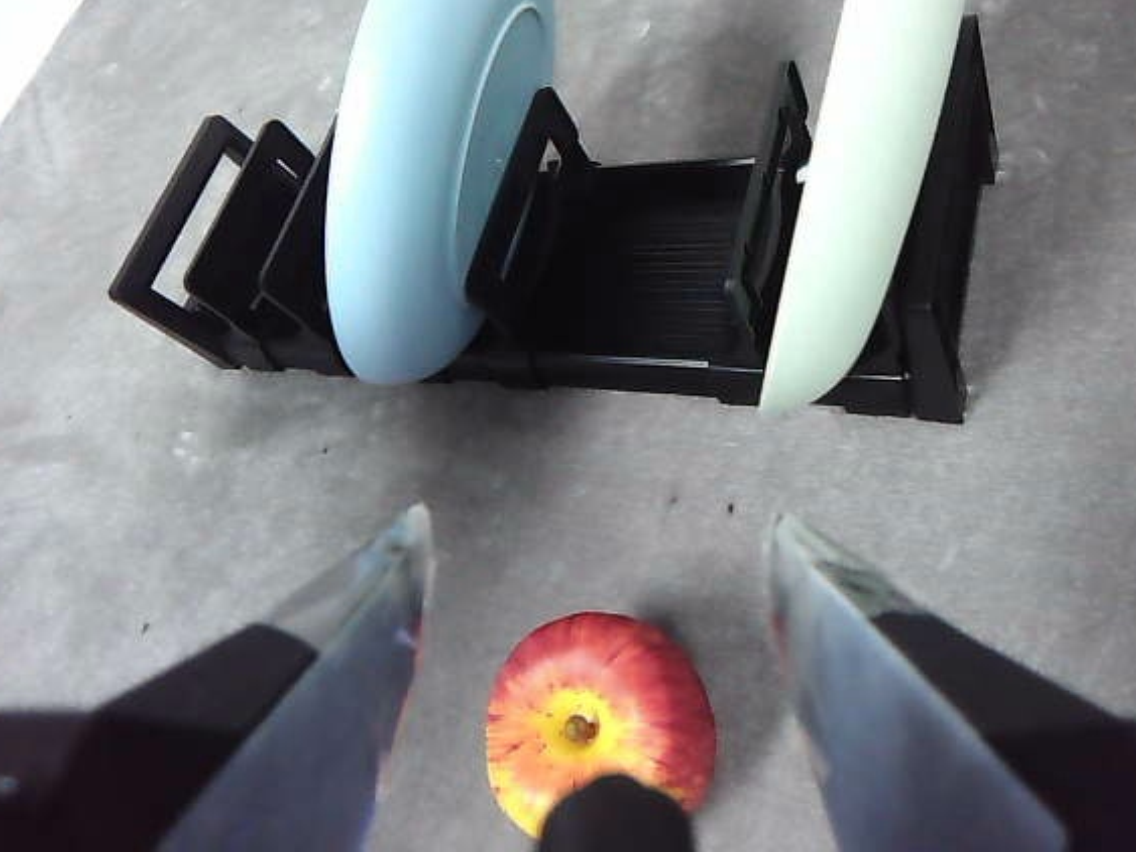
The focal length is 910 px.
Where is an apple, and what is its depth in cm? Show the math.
Location: (604, 711)
Edge pixels: (487, 736), (706, 700)
Size in pixels = √((706 − 487)² + (736 − 700)²) = 222 px
Real size ≈ 6.9 cm
Depth = focal length × real size ÷ size in pixels = 910 × 6.9 ÷ 222 = 28.3 cm
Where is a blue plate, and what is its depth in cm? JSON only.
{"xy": [436, 126], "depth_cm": 28.8}
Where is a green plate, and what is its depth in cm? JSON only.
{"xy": [868, 146], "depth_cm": 20.5}
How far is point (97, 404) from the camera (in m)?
0.560
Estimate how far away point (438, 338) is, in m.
0.358
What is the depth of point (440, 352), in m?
0.370
